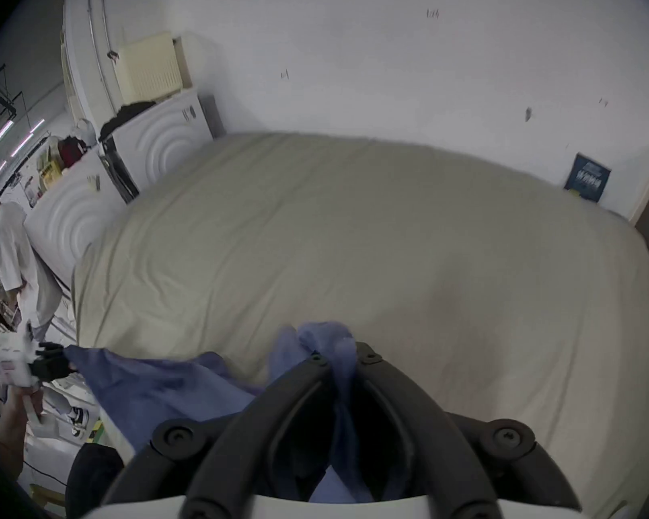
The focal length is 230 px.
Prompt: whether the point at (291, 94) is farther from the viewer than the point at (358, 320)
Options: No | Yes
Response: Yes

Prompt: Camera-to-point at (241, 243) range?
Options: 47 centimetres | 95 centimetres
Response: 47 centimetres

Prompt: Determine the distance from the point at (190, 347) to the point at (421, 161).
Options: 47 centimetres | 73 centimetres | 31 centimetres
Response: 73 centimetres

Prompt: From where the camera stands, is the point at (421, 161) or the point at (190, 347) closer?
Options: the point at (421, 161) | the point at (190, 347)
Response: the point at (190, 347)

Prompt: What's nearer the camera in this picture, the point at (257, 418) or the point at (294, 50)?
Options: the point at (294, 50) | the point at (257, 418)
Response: the point at (257, 418)

